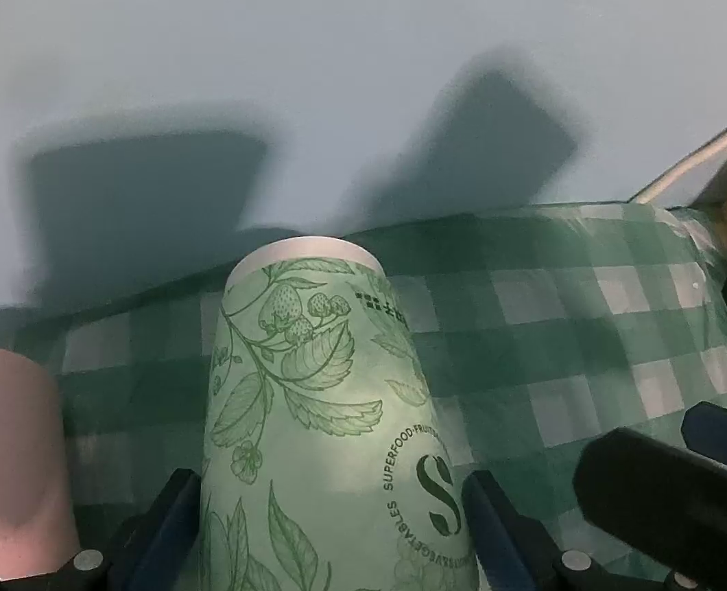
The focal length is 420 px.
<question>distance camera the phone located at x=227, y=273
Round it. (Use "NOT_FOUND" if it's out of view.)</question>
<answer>NOT_FOUND</answer>
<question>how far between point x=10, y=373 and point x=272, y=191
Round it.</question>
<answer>I'd say 12 cm.</answer>
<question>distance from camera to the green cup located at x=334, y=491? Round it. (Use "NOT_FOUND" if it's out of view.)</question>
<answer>8 cm or so.</answer>
